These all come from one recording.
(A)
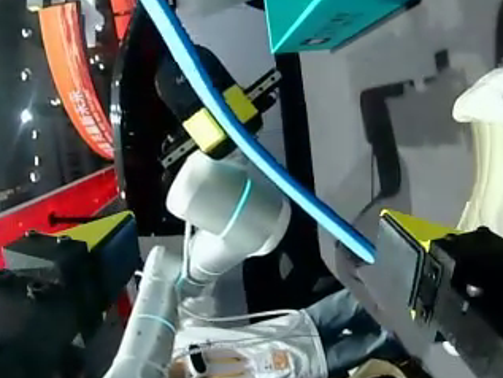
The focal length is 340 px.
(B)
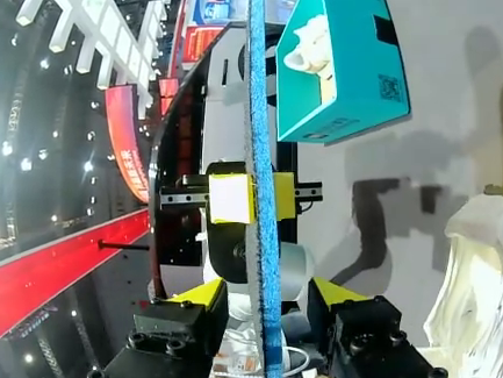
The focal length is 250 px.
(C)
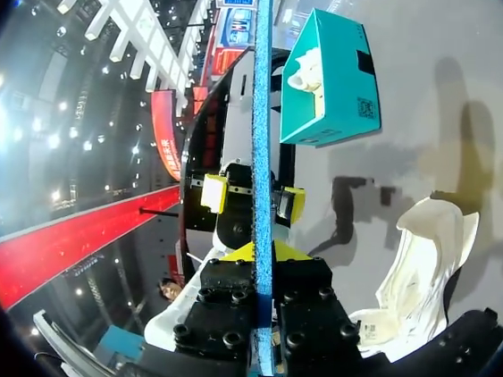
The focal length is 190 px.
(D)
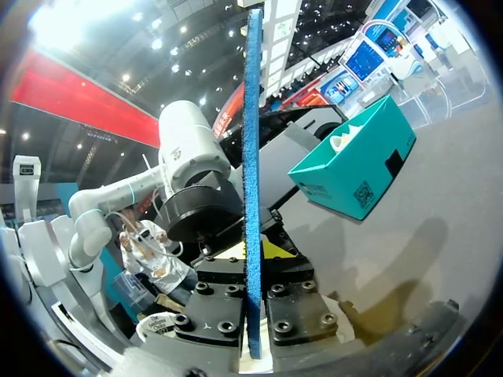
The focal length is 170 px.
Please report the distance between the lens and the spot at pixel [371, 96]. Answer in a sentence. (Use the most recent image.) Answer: In camera coordinates, the spot at pixel [371, 96] has a depth of 4.03m.
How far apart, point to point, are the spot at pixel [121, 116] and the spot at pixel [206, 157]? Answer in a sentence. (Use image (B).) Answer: The segment joining the spot at pixel [121, 116] and the spot at pixel [206, 157] has a length of 4.83m.
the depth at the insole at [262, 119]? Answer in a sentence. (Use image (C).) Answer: The insole at [262, 119] sits 0.07m from the camera.
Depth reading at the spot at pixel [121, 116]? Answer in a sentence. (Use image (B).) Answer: The spot at pixel [121, 116] lies at roughly 5.90m from the camera.
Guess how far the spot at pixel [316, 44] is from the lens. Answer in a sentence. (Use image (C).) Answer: Measured from the camera, the spot at pixel [316, 44] is 0.41m away.
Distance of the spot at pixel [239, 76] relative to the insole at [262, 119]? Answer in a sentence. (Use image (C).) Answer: Measured point to point, the insole at [262, 119] and the spot at pixel [239, 76] are 2.88m apart.
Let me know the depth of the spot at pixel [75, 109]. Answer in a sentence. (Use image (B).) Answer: The depth of the spot at pixel [75, 109] is 4.83m.
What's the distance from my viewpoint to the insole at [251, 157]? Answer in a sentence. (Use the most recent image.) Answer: The z-distance from the camera to the insole at [251, 157] is 0.07m.
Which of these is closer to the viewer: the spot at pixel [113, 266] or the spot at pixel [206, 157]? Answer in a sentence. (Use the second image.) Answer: The nearer to the camera, of the spot at pixel [113, 266] and the spot at pixel [206, 157], is the spot at pixel [206, 157].
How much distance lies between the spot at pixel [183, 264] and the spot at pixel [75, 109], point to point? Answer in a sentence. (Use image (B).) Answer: The distance separating the spot at pixel [183, 264] and the spot at pixel [75, 109] is roughly 5.11m.
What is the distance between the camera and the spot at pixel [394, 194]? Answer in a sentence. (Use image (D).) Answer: In camera coordinates, the spot at pixel [394, 194] has a depth of 0.24m.
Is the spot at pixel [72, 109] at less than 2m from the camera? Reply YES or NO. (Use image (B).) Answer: NO.
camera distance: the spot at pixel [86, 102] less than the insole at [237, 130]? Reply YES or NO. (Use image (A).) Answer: NO.
